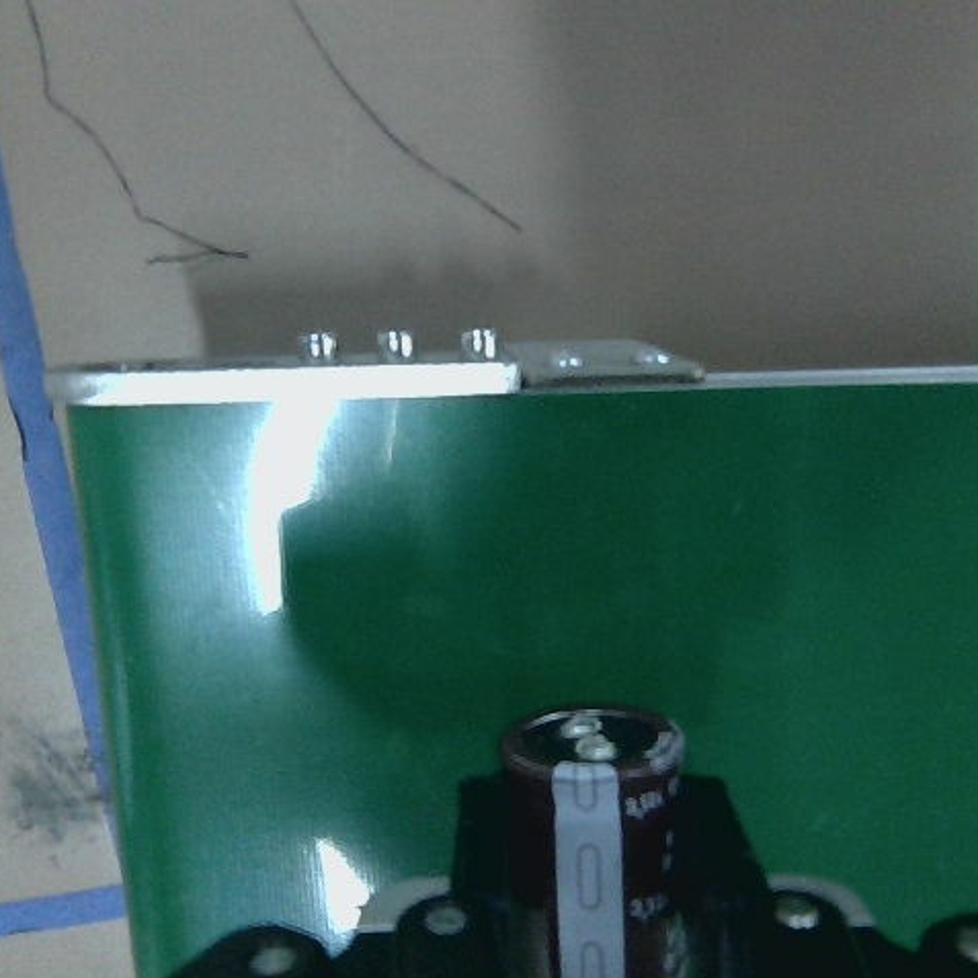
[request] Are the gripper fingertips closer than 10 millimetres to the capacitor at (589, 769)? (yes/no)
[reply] no
